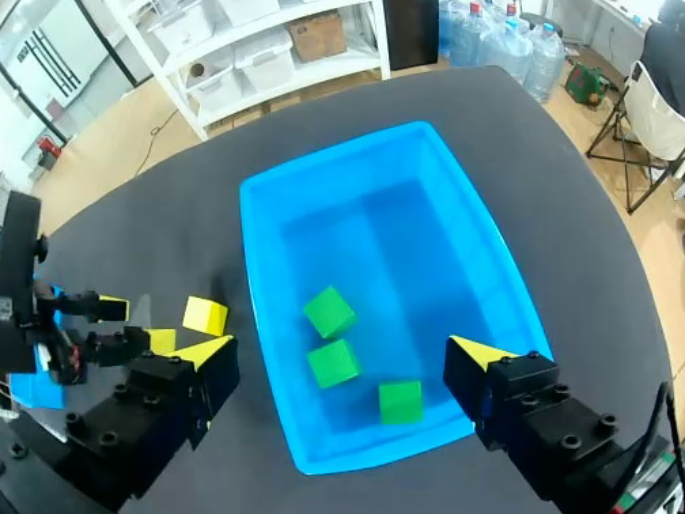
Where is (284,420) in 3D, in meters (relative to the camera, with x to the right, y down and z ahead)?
(-0.036, 0.101, 0.153)

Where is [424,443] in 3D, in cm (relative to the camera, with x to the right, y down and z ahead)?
(4.6, 10.8, 13.5)

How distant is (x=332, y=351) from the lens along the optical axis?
201mm

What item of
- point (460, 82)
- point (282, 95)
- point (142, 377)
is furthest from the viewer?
point (282, 95)

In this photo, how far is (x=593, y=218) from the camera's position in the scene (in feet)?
0.737

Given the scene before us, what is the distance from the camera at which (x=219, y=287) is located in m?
0.278

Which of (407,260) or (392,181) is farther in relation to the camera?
(392,181)

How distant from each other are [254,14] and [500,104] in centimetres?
121.9

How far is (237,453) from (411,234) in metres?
0.267

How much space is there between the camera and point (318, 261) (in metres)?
0.263

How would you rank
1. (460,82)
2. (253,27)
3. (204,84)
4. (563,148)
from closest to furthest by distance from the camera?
(563,148) < (460,82) < (253,27) < (204,84)

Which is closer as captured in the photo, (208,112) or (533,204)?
(533,204)

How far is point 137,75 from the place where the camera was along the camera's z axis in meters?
2.128

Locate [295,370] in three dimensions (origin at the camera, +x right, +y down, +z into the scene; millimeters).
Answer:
(-34, 82, 194)

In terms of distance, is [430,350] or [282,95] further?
[282,95]

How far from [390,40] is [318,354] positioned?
1618 mm

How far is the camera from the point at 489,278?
0.625 ft

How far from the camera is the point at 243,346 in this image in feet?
0.824

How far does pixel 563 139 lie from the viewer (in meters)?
0.265

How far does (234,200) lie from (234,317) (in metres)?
0.137

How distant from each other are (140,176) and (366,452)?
0.495 meters

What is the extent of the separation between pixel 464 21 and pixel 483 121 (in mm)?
1313

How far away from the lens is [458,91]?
322 millimetres
